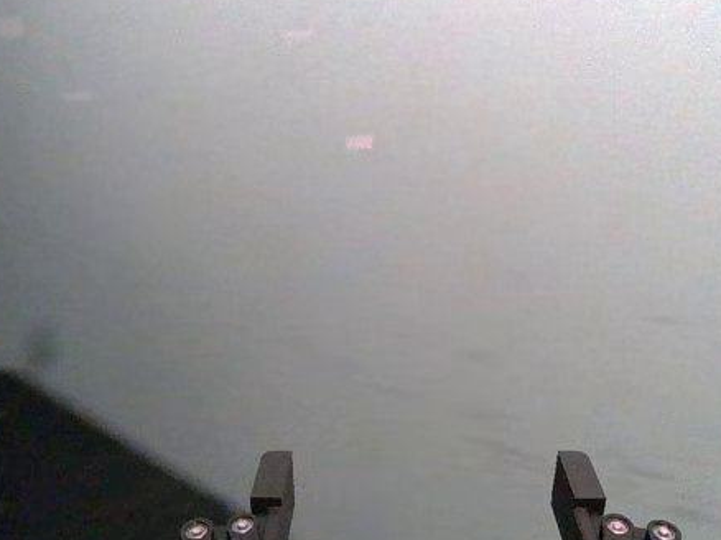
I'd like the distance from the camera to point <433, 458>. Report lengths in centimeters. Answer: About 49.2 centimeters
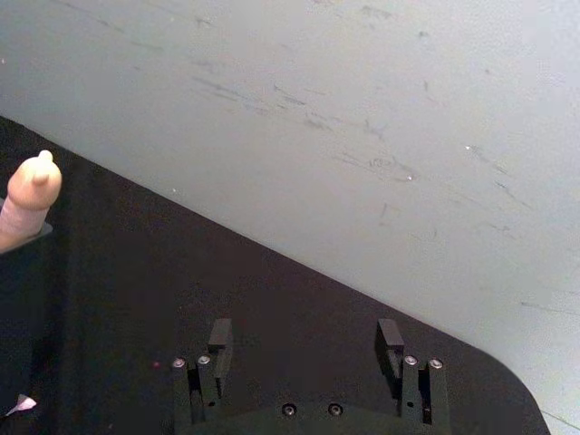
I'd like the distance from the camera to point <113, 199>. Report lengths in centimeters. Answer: About 42.5 centimeters
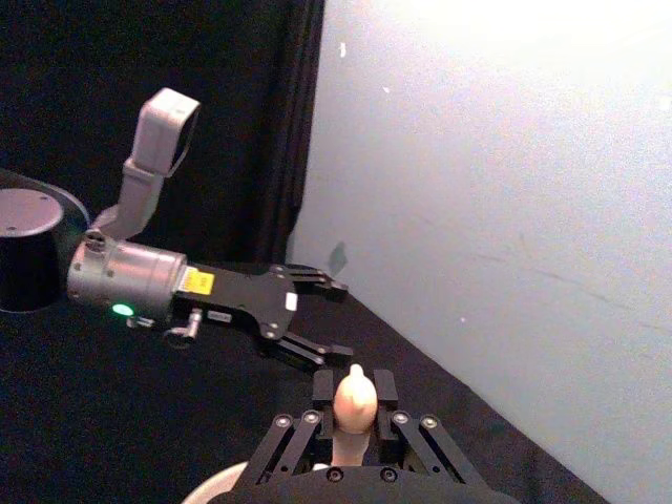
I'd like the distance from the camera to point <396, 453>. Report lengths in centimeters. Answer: About 13.5 centimeters
